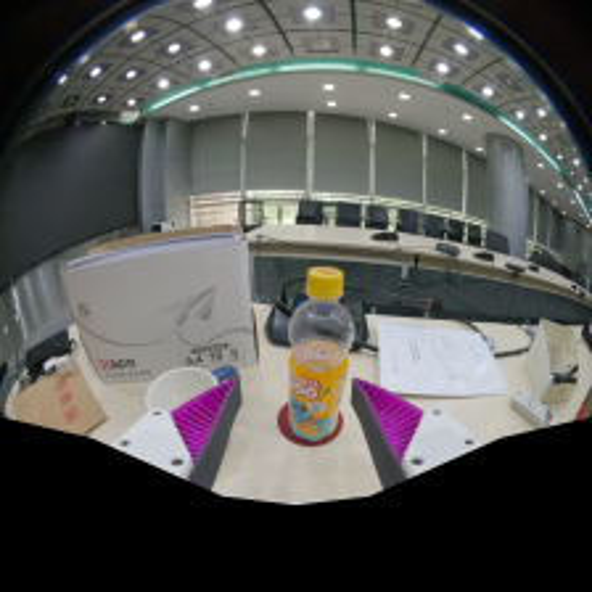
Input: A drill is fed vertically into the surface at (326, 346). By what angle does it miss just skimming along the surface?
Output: 6 deg
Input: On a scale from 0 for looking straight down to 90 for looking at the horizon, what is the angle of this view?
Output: 66 deg
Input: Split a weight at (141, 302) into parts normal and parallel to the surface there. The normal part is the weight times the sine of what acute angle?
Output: 2 deg
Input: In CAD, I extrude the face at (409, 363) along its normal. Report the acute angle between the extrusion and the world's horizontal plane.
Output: 86 deg
